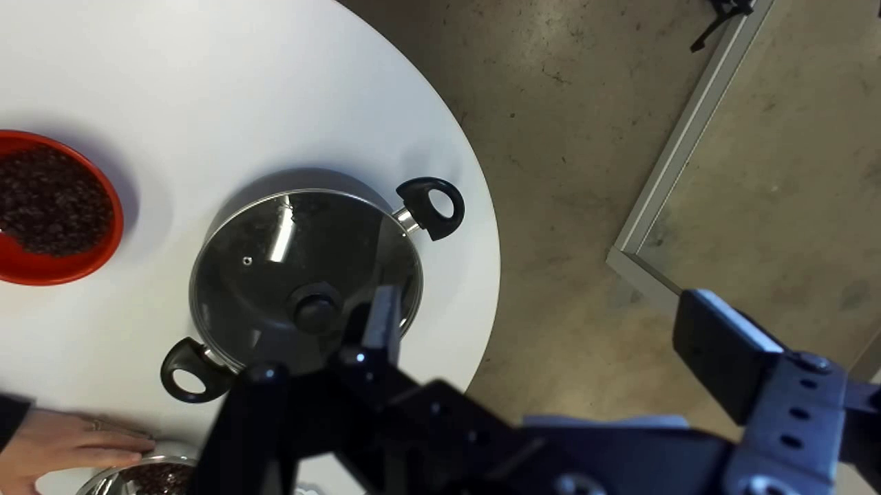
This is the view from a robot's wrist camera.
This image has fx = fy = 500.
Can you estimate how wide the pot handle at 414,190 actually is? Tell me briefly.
About 5.7 cm, judging by the image.
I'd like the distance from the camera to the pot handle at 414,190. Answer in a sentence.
I'd estimate 53.4 cm.
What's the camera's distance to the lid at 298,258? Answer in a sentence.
It's 52.3 cm away.
